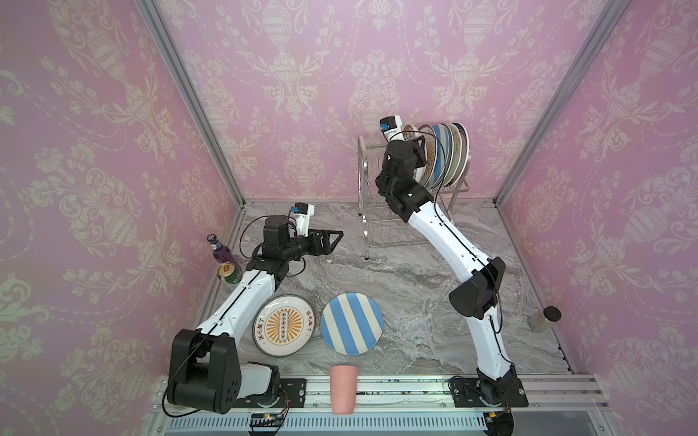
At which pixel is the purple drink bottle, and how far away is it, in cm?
(222, 253), 89.3 cm
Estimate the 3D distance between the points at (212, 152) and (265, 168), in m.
0.20
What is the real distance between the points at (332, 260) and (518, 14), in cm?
93.0
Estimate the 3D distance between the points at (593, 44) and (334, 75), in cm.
73.9
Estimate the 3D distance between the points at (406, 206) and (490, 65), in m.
0.58
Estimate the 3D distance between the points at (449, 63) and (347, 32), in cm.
32.0
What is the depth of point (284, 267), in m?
0.65
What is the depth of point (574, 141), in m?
0.85
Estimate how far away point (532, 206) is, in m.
1.05
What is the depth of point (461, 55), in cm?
81.1
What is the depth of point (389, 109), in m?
0.94
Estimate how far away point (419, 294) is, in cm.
94.5
